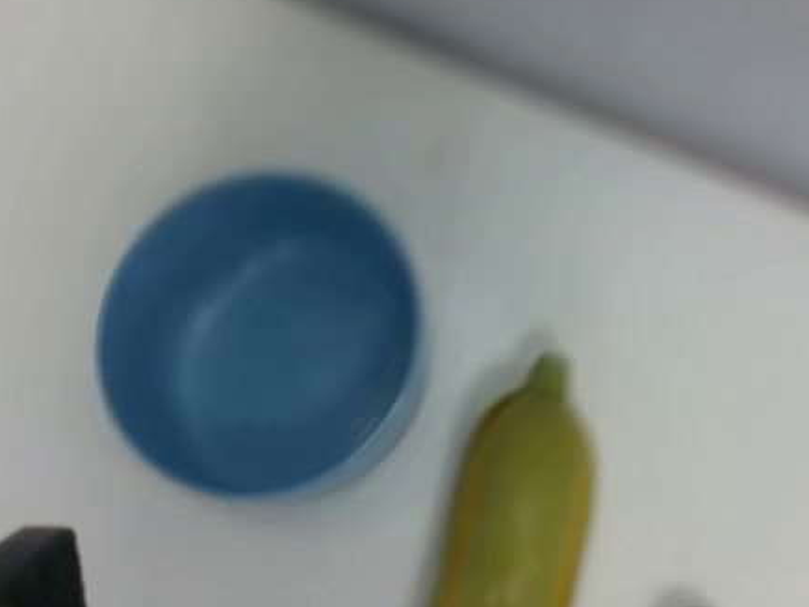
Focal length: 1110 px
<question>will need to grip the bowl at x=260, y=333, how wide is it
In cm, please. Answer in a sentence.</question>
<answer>The breadth of the bowl at x=260, y=333 is about 11.9 centimetres.</answer>
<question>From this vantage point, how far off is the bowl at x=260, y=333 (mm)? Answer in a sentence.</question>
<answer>The bowl at x=260, y=333 is at a depth of 448 millimetres.</answer>
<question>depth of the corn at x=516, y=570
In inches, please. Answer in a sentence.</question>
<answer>The depth of the corn at x=516, y=570 is 15.1 inches.</answer>
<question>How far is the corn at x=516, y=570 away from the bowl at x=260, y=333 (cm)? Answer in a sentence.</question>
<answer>As the crow flies, the corn at x=516, y=570 to the bowl at x=260, y=333 is 14.4 centimetres.</answer>
